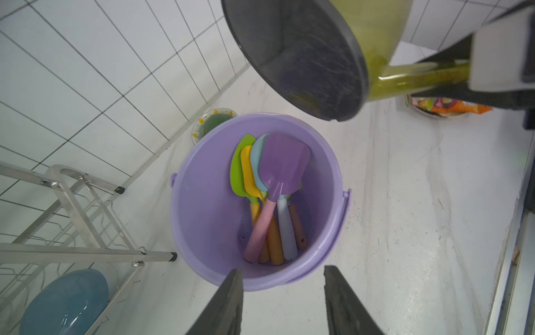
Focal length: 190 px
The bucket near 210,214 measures 20 cm across.
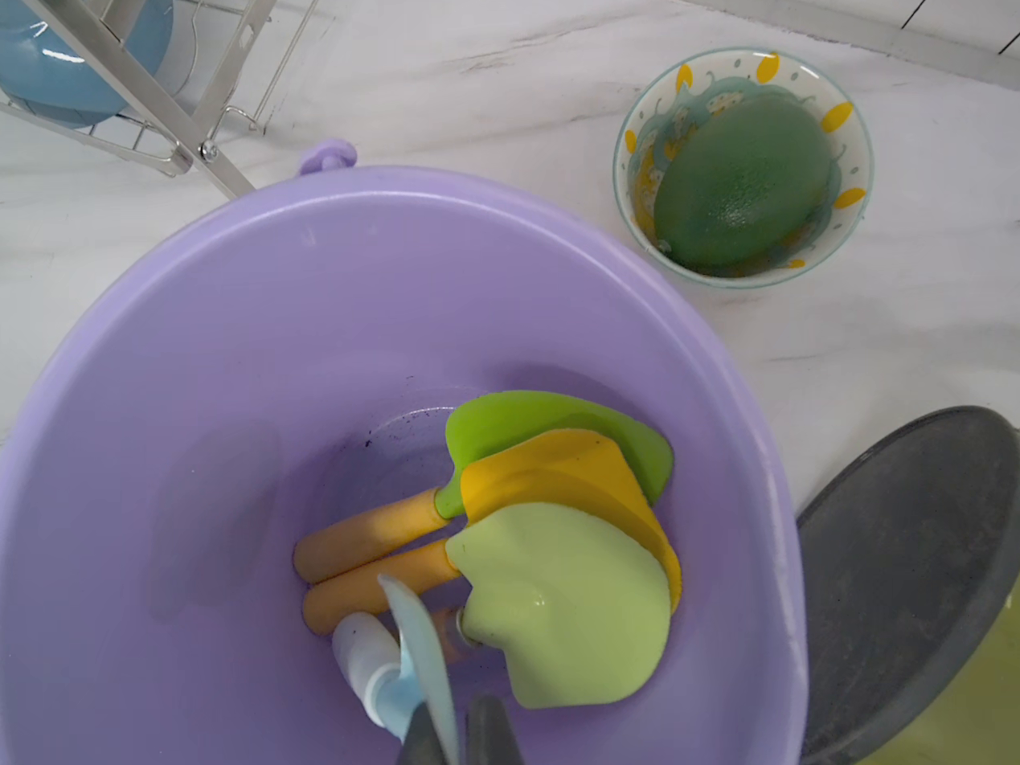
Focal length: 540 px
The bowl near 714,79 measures 12 cm across.
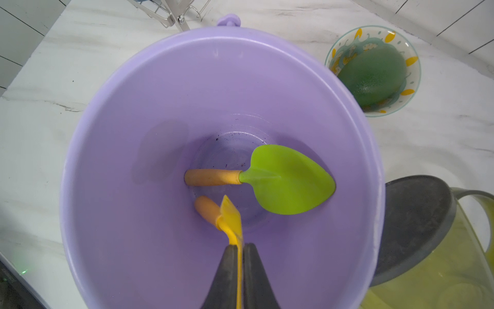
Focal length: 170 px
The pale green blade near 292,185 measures 9 cm across.
